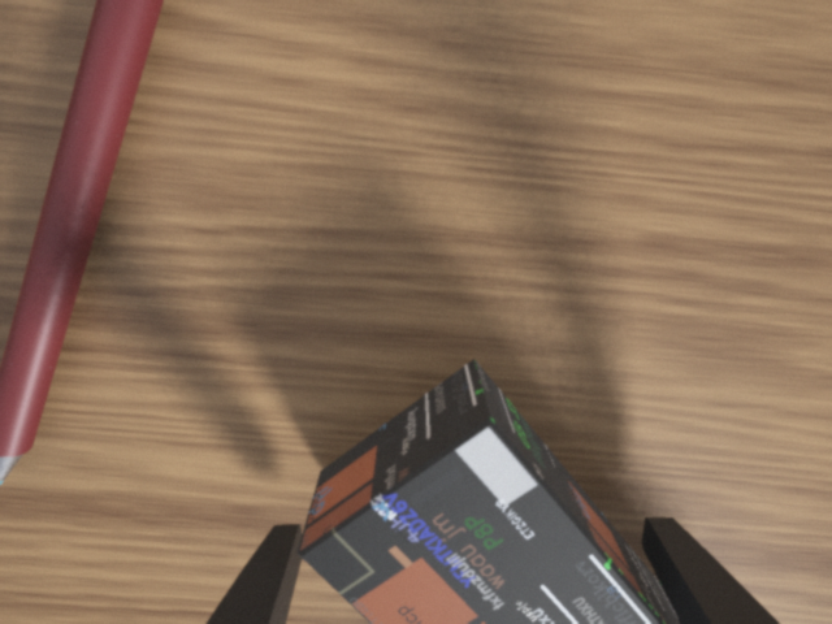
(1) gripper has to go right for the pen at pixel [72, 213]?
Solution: no
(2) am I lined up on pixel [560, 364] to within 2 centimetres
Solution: no
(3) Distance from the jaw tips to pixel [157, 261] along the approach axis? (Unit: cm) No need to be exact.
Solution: 1 centimetre
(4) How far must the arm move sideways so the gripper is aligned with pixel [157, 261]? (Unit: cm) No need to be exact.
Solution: 7 centimetres left
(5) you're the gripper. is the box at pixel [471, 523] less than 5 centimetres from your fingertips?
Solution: yes
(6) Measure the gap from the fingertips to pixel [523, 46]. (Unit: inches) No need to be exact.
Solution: 4 inches
